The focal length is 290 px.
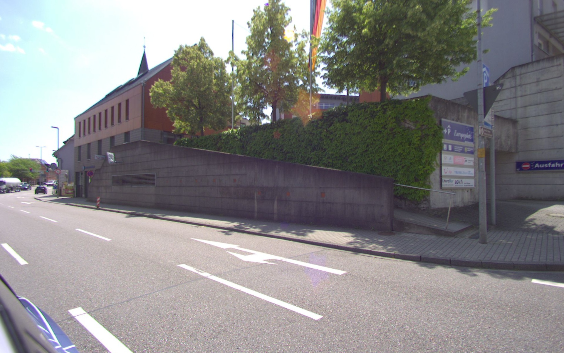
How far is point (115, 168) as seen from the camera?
2180cm

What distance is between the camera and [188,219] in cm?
1277

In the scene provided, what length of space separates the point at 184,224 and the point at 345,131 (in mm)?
7328

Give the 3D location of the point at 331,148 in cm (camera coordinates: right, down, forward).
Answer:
(220, -108, 1194)

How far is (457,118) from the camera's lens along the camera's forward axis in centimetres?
1058

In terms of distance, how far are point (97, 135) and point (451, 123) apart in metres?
32.3

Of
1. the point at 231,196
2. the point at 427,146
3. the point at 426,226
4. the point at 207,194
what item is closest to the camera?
the point at 426,226

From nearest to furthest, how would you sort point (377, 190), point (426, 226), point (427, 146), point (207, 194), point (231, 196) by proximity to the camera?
point (426, 226), point (377, 190), point (427, 146), point (231, 196), point (207, 194)

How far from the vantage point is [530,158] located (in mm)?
13251

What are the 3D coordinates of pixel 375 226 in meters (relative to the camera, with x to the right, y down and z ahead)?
(2.81, 1.43, 8.45)

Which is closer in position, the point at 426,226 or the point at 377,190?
the point at 426,226

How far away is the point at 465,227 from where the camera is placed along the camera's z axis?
26.9 feet

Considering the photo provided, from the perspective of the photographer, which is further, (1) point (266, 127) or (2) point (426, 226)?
(1) point (266, 127)

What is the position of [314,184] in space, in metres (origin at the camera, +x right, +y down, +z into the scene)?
(1.24, 0.29, 9.92)

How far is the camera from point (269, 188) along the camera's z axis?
11319 millimetres

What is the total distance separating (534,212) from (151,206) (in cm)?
1812

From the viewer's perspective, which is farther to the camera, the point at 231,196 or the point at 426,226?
the point at 231,196

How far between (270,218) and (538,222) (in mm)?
8286

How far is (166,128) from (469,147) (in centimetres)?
2245

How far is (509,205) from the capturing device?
10856mm

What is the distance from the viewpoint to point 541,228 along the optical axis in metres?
8.01

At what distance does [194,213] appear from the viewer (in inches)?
575

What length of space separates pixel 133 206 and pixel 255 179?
11.7 m
